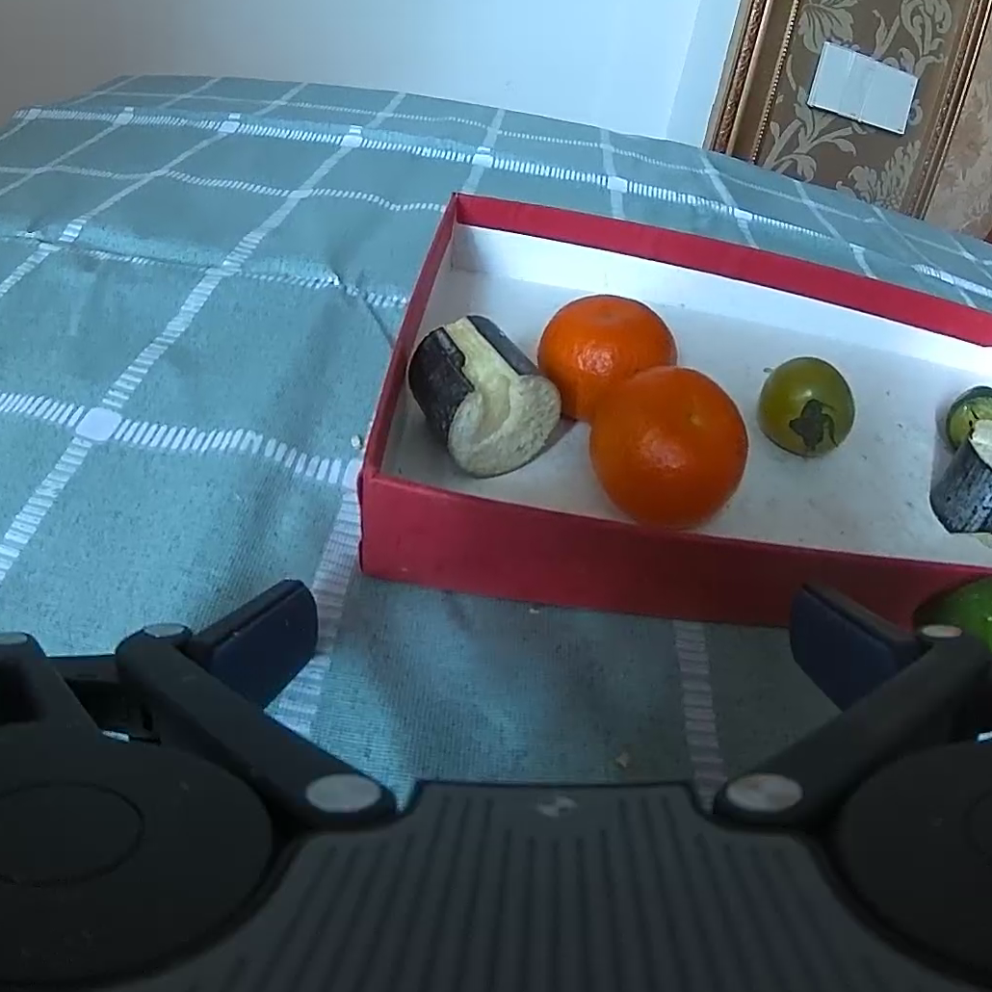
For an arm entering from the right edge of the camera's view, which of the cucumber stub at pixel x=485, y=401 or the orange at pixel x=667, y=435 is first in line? The orange
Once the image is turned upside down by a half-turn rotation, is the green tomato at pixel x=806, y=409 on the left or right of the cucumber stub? Left
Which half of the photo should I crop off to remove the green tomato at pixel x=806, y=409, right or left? Right
